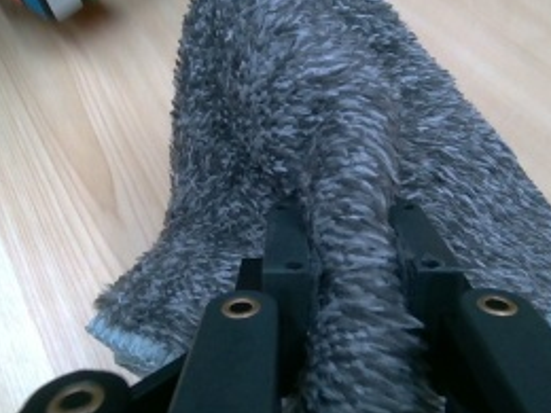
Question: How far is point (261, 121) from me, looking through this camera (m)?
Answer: 0.108 m

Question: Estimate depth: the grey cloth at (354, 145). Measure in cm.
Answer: 9.4 cm

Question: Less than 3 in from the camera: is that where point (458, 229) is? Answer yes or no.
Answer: no

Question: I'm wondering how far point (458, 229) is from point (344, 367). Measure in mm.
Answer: 64 mm

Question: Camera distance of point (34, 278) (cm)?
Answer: 16.6 cm

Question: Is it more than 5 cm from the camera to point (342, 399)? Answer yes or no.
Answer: yes

